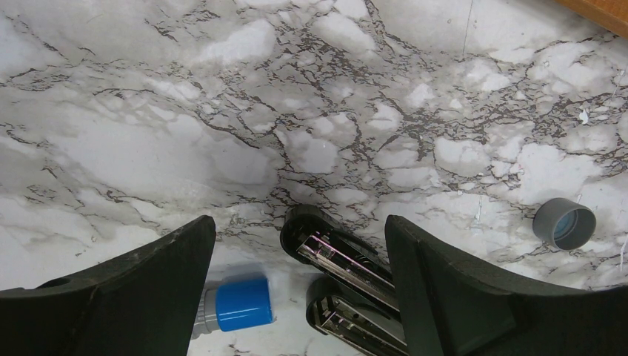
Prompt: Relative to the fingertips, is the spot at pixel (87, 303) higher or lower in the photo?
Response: lower

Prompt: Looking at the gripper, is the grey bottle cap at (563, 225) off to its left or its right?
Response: right

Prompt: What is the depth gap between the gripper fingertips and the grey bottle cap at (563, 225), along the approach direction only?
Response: about 3.6 cm

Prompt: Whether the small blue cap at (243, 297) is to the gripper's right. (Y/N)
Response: N

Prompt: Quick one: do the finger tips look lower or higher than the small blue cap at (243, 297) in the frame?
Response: higher

